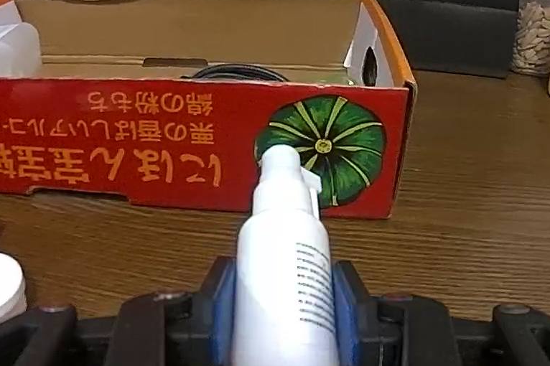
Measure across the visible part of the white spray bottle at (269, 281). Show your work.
Physical size ~ 2.3 cm
Endpoints: (235, 282), (331, 280)
Size in the image = sqrt((331 - 235)**2 + (282 - 280)**2) = 96 px
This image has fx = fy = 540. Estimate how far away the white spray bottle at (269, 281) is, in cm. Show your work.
Depth = focal length * physical size / size in the image = 540 * 2.3 / 96 = 12.9 cm
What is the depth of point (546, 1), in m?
0.442
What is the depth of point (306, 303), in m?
0.116
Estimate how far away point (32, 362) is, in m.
0.069
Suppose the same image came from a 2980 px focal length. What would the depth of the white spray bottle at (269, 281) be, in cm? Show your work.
Depth = focal length * physical size / size in the image = 2980 * 2.3 / 96 = 71.4 cm
